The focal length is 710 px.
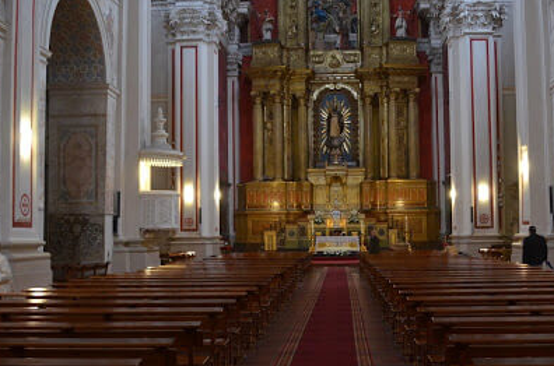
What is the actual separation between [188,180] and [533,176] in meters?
9.06

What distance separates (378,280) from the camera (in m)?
11.9

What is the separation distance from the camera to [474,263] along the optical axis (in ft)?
41.0

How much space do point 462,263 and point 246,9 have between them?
55.5 feet

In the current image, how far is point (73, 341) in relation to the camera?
12.7ft

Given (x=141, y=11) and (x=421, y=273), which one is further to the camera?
(x=141, y=11)

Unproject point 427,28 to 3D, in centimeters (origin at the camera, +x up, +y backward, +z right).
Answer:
(597, -2727, 582)

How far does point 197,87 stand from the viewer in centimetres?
1955

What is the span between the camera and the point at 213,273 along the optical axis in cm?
1016

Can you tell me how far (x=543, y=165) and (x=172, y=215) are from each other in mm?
7722

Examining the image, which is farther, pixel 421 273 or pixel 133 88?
pixel 133 88

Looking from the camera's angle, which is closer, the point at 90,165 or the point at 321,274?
the point at 90,165

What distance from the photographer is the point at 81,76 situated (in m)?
13.3

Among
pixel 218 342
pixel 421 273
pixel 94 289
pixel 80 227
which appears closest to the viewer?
pixel 218 342

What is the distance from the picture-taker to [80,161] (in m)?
13.1

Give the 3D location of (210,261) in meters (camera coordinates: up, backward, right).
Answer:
(-1.60, -14.34, -1.34)

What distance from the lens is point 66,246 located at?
12.8 metres

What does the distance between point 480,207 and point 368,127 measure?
351 inches

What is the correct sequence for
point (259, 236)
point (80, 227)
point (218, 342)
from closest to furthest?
point (218, 342) < point (80, 227) < point (259, 236)

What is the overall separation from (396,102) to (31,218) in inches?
729

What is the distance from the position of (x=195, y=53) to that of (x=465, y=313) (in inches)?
617

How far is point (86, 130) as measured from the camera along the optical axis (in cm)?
1319

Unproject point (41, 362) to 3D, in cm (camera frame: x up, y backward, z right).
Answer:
(-82, -324, -107)
